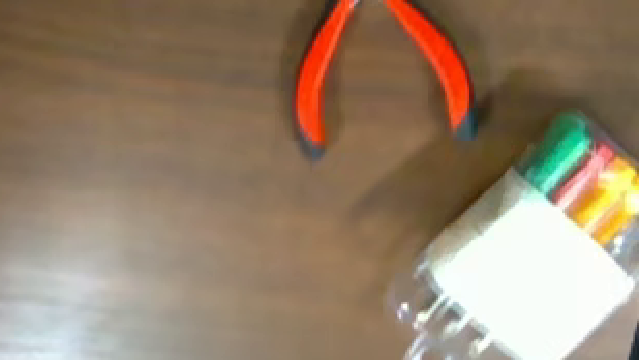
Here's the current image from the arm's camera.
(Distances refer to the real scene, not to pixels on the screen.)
Euclidean distance the point at (319,50) to the point at (228,69) - 4.4 centimetres
Euclidean distance the point at (346,38) to the point at (530,247) - 11.1 centimetres
Euclidean distance the point at (172,50) to the point at (507,127) - 14.8 centimetres
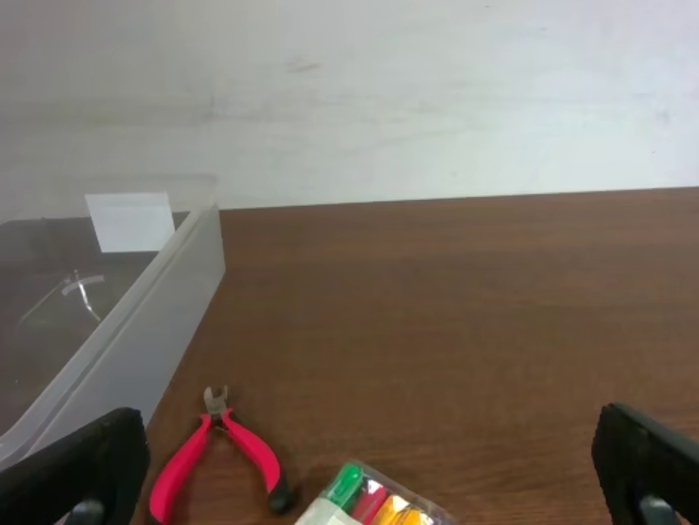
Euclidean distance the point at (472,448) to the point at (463,171) - 40.7 centimetres
Euclidean distance the point at (5,495) to the point at (140,92) - 59.0 centimetres
Euclidean distance the point at (587,376) to the point at (631,274) - 16.7 centimetres
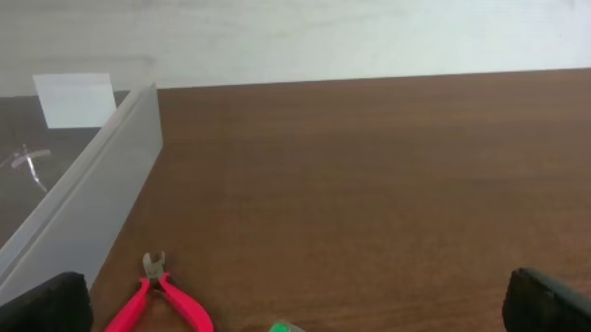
Euclidean distance the point at (416,151) to the point at (435,18) - 23.4 centimetres
Euclidean distance the point at (455,135) to the point at (319,65) - 22.3 centimetres
Euclidean distance the point at (270,118) to the point at (20,289) - 35.3 centimetres
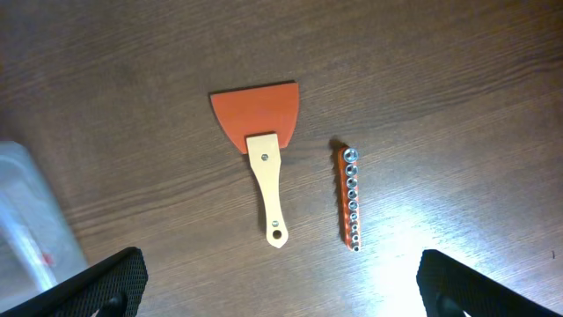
Euclidean distance the point at (246,59) to the point at (194,86) - 6.6 centimetres
Euclidean distance the point at (363,294) to the point at (204,173) - 24.4 centimetres
Euclidean distance the point at (451,26) to the point at (314,272) - 33.2 centimetres
